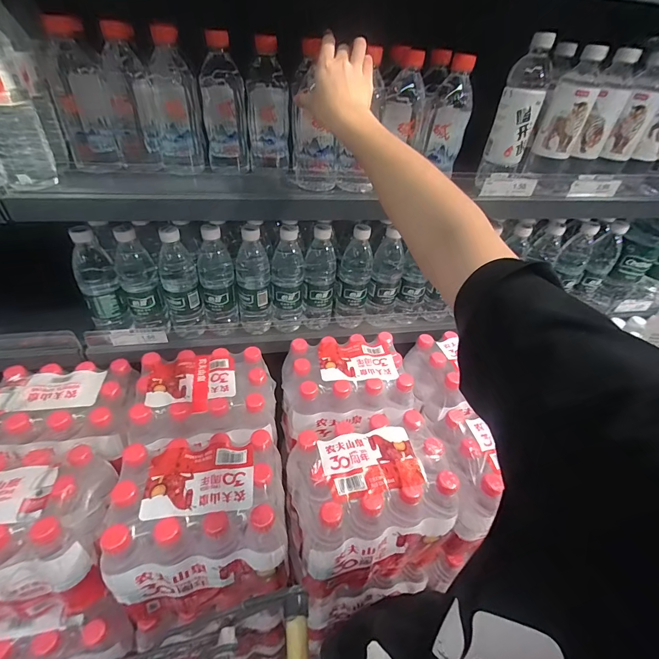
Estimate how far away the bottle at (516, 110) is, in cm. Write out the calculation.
Endpoints: (544, 32), (498, 173)
Actual size: about 24.4 cm
Size in the image = sqrt((544 - 498)^2 + (173 - 32)^2) = 148 px
Focal length: about 360 px
Distance = focal length * actual size / size in the image = 360 * 24.4 / 148 = 59.4 cm
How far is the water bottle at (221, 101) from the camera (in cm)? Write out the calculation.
Endpoints: (213, 29), (232, 173)
Actual size: about 23.9 cm
Size in the image = sqrt((232 - 213)^2 + (173 - 29)^2) = 145 px
Distance = focal length * actual size / size in the image = 360 * 23.9 / 145 = 59.3 cm
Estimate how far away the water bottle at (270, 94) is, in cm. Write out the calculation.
Endpoints: (266, 34), (269, 168)
Actual size: about 22.7 cm
Size in the image = sqrt((269 - 266)^2 + (168 - 34)^2) = 134 px
Distance = focal length * actual size / size in the image = 360 * 22.7 / 134 = 61.0 cm
